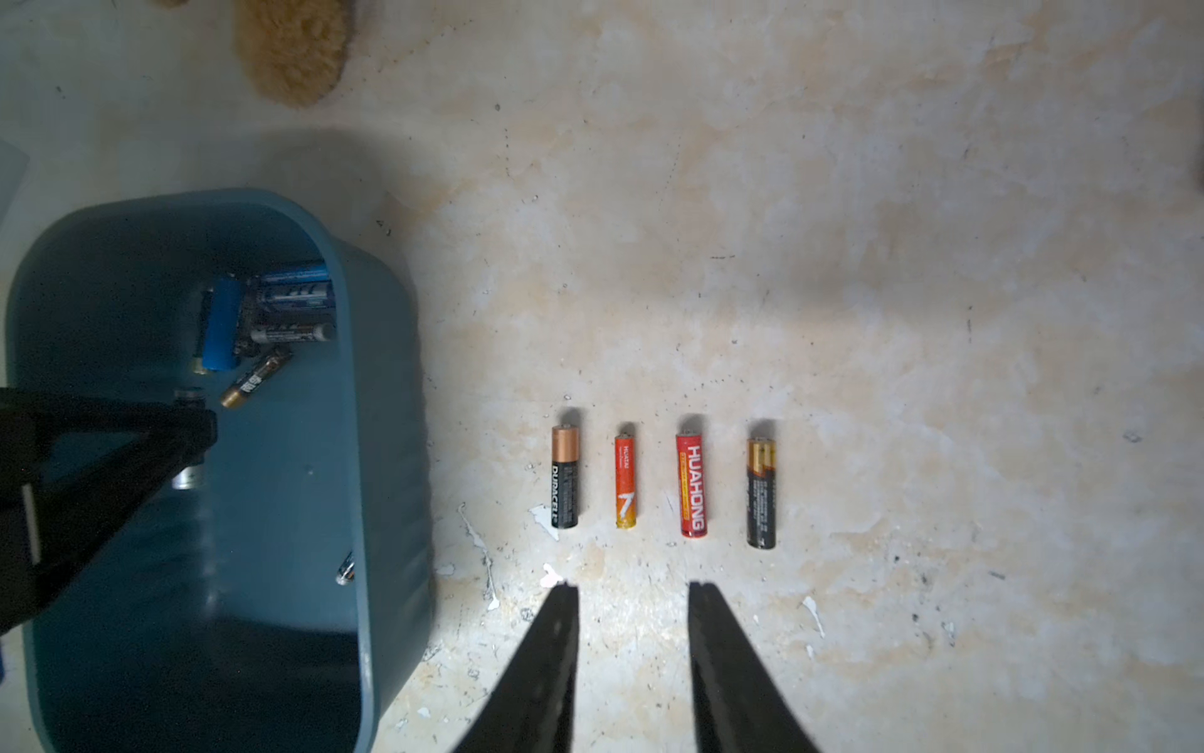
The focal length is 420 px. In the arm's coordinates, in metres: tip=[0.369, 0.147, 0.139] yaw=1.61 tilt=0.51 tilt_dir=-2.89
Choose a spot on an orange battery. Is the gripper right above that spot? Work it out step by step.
Orange battery: at (624, 443)
Spot straight below the gripper: (650, 483)
Error right in the picture ≈ -0.013 m
Error up in the picture ≈ 0.021 m
Picture right, in the arm's axes = (cos(yaw), sin(yaw)) = (cos(1.61), sin(1.61)) = (-0.039, 0.999)
Picture up, in the arm's axes = (-sin(yaw), cos(yaw)) = (-0.999, -0.039)
Move = error right · picture right + error up · picture up = -0.013 · (-0.039, 0.999) + 0.021 · (-0.999, -0.039) = (-0.020, -0.014) m
New position = tip + move = (0.369, 0.147) + (-0.020, -0.014) = (0.349, 0.133) m
Distance to move = √((-0.020)² + (-0.014)²) = 0.024 m
Lined up (within 0.02 m)? 0.024 ≥ 0.02, so no
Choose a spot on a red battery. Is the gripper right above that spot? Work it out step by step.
Red battery: at (687, 440)
Spot straight below the gripper: (650, 483)
Error right in the picture ≈ 0.018 m
Error up in the picture ≈ 0.022 m
Picture right, in the arm's axes = (cos(yaw), sin(yaw)) = (cos(1.61), sin(1.61)) = (-0.039, 0.999)
Picture up, in the arm's axes = (-sin(yaw), cos(yaw)) = (-0.999, -0.039)
Move = error right · picture right + error up · picture up = 0.018 · (-0.039, 0.999) + 0.022 · (-0.999, -0.039) = (-0.023, 0.017) m
New position = tip + move = (0.369, 0.147) + (-0.023, 0.017) = (0.346, 0.164) m
Distance to move = √((-0.023)² + 0.017²) = 0.029 m
Lined up (within 0.02 m)? 0.029 ≥ 0.02, so no
